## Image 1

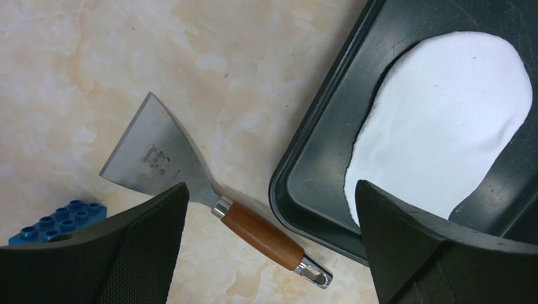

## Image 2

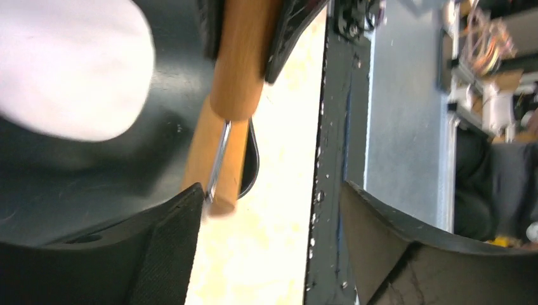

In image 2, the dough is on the left.
